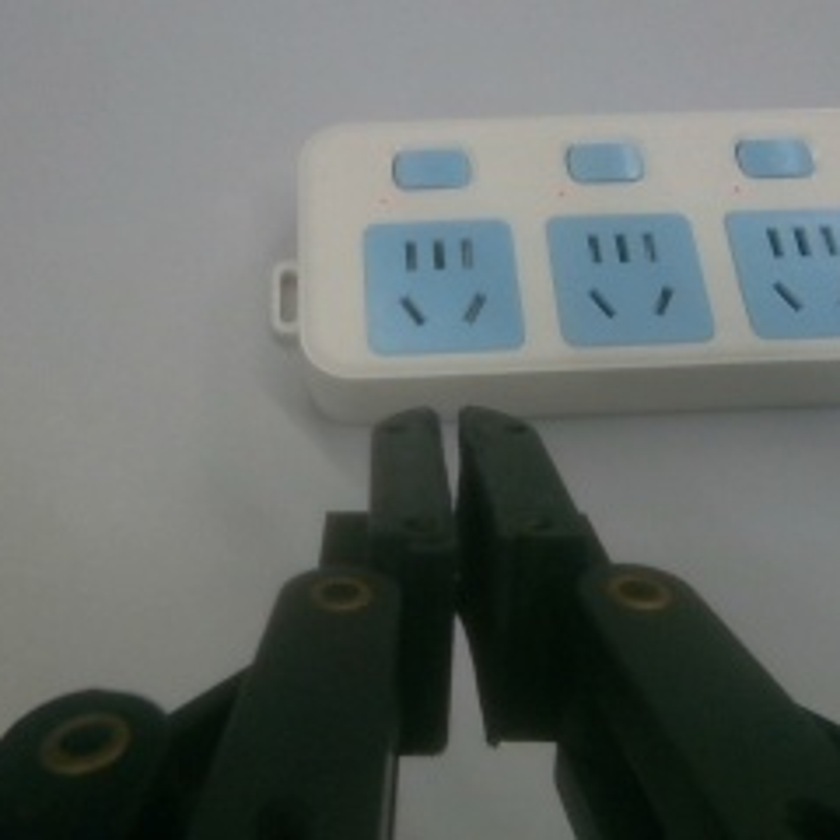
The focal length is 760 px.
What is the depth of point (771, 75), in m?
0.24
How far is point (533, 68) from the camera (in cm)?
23.6
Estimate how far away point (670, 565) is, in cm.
18.0
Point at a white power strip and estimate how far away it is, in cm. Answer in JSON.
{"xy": [652, 260], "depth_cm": 17.5}
